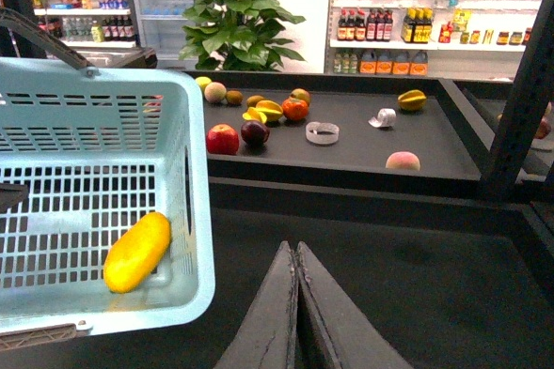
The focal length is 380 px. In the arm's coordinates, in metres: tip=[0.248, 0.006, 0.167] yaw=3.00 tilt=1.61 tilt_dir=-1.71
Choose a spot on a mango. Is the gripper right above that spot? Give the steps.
Mango: at (137, 252)
Where the gripper would land: below the image
Gap right in the image ≈ -0.174 m
Gap up in the image ≈ 0.315 m
Image right, in the arm's axes = (cos(yaw), sin(yaw)) = (cos(3.00), sin(3.00)) = (-0.990, 0.141)
Image up, in the arm's axes = (-sin(yaw), cos(yaw)) = (-0.141, -0.990)
Move = gap right × image right + gap up × image up = -0.174 × (-0.990, 0.141) + 0.315 × (-0.141, -0.990) = (0.128, -0.336) m
Goal = tip + move = (0.248, 0.006) + (0.128, -0.336) = (0.376, -0.330) m
Distance to move = √(0.128² + (-0.336)²) = 0.360 m
Lined up (within 0.02 m)? 0.360 ≥ 0.02, so no
